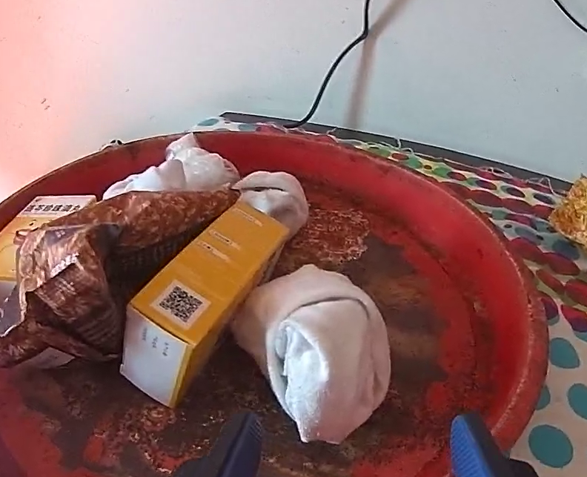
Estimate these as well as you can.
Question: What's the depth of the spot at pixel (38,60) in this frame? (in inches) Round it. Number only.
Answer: 24

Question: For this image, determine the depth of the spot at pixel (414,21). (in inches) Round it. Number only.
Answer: 17

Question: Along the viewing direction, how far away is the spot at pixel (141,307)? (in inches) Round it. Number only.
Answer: 6

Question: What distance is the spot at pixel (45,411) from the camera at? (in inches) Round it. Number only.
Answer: 7

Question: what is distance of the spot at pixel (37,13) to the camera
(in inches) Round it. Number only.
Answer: 22

